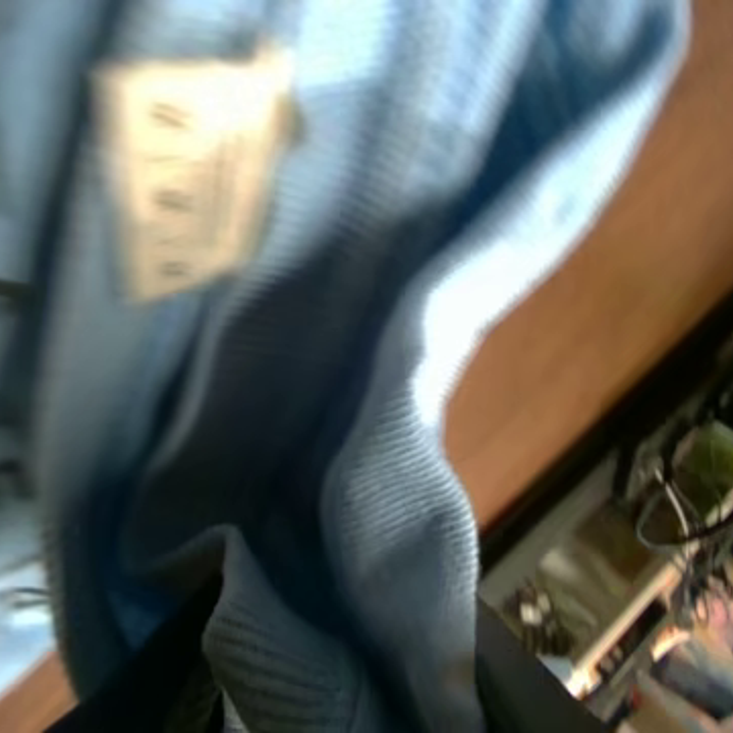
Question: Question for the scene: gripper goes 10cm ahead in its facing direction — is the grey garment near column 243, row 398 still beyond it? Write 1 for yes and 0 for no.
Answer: 0

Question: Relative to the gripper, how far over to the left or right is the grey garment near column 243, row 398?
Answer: left by 1.8cm

